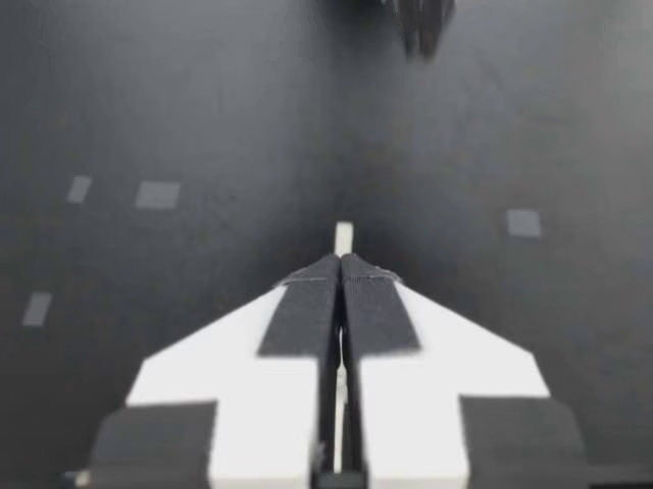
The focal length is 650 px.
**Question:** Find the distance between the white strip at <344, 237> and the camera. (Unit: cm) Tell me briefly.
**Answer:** From where the picture was taken, the white strip at <344, 237> is about 37cm away.

